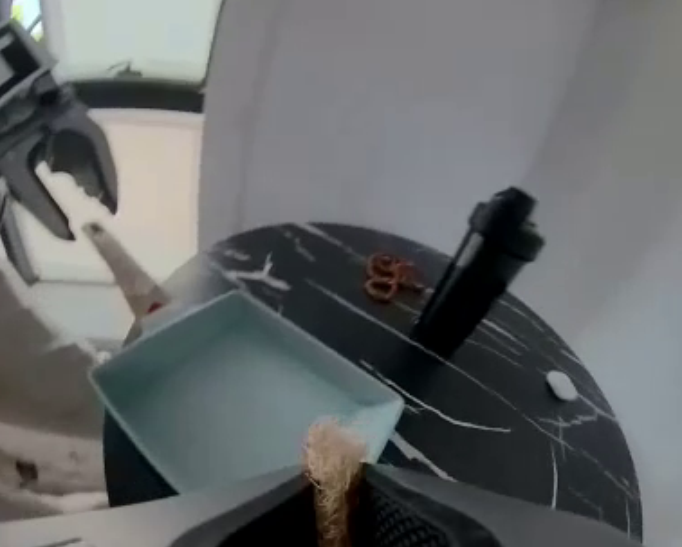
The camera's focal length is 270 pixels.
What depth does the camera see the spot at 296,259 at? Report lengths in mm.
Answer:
444 mm
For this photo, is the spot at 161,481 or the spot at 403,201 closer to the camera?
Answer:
the spot at 161,481
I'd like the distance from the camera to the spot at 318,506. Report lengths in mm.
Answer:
73 mm
